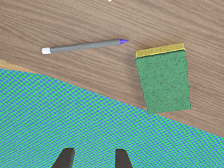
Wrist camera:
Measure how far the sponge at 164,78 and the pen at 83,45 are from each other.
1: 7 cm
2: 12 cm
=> 2
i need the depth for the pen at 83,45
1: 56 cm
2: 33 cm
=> 2
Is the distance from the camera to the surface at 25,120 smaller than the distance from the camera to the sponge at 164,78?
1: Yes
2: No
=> 2
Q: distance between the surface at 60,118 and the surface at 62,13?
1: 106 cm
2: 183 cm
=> 1
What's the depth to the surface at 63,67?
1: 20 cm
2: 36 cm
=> 2
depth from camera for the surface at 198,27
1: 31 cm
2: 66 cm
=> 1
